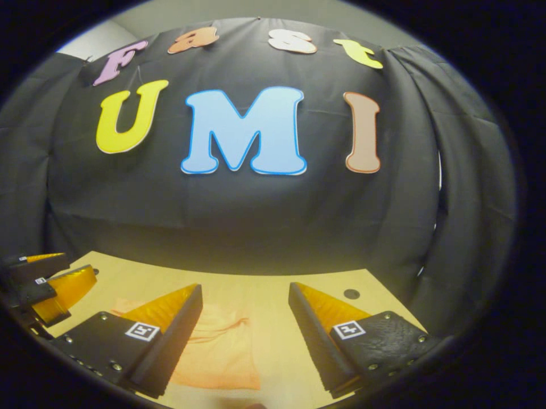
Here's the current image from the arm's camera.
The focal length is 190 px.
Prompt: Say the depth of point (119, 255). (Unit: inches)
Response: 17.8 inches or so.

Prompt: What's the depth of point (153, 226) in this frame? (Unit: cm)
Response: Close to 46.1 centimeters.

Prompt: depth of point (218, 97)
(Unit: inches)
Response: Point (218, 97) sits about 17.2 inches away.

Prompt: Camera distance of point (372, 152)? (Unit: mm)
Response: 507 millimeters, roughly.

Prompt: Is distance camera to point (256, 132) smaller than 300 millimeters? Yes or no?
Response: No

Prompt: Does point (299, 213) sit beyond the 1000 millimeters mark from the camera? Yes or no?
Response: No

